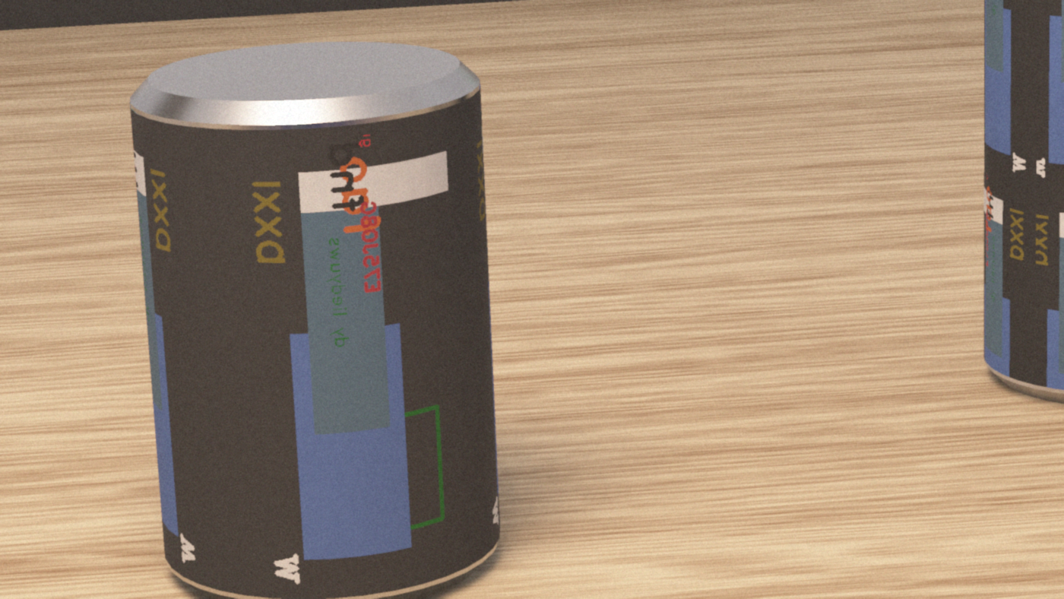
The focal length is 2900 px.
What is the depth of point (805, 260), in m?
0.878
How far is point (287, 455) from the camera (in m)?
0.597
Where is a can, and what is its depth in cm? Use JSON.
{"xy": [318, 319], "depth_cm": 59.0}
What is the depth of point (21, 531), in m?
0.668
